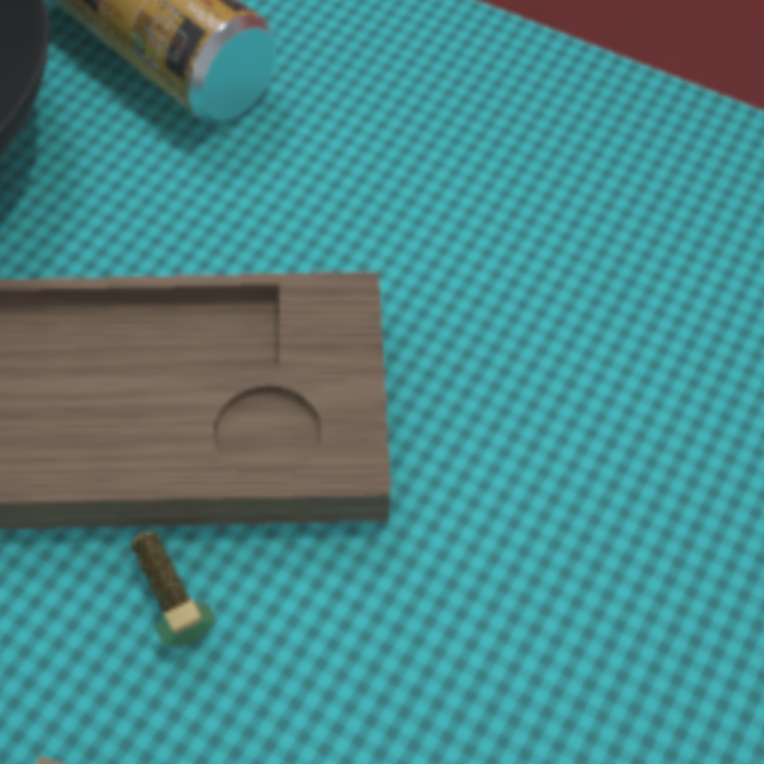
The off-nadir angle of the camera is 33°.
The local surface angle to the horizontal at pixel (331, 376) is 0°.
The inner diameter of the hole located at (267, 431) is 4 cm.
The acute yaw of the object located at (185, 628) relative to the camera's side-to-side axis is 61°.
